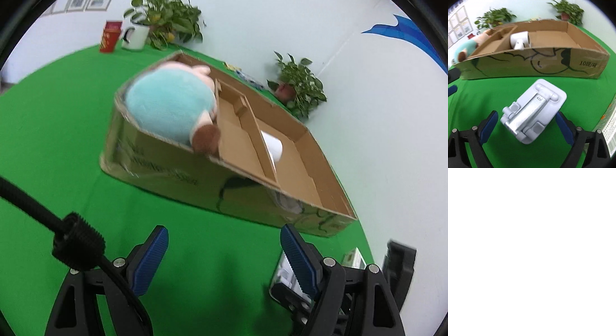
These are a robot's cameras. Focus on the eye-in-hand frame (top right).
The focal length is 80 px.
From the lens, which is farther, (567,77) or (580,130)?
(567,77)

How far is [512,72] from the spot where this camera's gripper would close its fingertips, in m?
0.079

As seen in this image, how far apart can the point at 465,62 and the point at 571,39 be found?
379mm

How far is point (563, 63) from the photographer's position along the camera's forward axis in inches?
4.97

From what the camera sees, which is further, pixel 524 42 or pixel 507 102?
pixel 524 42

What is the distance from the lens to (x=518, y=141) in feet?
0.304

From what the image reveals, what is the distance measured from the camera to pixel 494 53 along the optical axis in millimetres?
117

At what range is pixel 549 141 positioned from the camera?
0.294 ft

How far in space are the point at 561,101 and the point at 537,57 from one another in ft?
0.261

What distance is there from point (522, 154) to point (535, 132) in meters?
0.042

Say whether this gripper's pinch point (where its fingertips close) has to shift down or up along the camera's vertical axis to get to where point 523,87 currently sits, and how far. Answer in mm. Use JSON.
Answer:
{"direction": "up", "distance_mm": 37}

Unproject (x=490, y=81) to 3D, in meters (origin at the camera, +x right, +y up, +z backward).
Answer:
(-0.099, 0.007, -0.168)

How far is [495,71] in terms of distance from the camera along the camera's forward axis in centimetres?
15.4

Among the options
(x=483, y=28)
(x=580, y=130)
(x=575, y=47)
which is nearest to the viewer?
(x=580, y=130)

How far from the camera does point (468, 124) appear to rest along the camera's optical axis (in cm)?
10.7

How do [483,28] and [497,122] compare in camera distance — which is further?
[483,28]

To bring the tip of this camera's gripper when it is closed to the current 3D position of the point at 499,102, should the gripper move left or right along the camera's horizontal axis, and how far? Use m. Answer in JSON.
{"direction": "left", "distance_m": 0.050}

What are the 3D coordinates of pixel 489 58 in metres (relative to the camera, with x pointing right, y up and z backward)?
(-0.075, 0.048, -0.122)

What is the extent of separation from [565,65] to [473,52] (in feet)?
0.673

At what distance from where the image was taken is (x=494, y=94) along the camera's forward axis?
0.479 ft

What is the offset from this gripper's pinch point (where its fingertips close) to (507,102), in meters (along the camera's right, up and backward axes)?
(-0.034, 0.011, -0.006)

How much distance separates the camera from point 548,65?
0.134 m

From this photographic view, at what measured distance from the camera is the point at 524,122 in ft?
0.309

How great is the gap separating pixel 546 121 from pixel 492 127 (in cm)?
7.4

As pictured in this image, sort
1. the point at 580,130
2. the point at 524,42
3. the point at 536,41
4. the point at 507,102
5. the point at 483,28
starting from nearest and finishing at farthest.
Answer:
the point at 580,130 < the point at 507,102 < the point at 524,42 < the point at 536,41 < the point at 483,28

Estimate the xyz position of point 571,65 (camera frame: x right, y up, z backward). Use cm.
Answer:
(7.2, 3.3, -12.8)

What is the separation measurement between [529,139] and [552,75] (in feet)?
0.399
